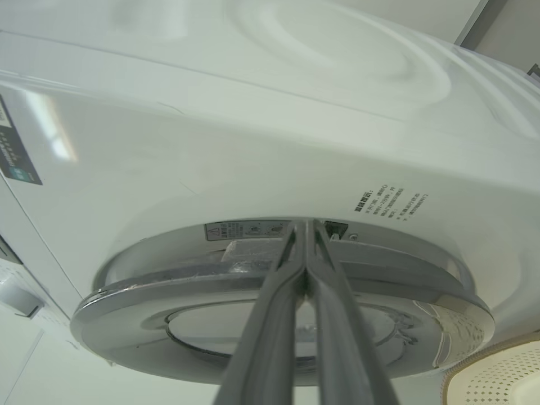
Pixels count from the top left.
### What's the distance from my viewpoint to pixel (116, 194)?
about 14.6cm

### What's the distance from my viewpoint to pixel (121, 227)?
about 16.3cm

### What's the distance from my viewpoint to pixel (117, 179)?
about 13.9cm

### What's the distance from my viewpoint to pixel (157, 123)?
about 12.3cm

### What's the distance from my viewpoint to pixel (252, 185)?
about 13.9cm

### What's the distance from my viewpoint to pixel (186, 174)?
about 13.5cm

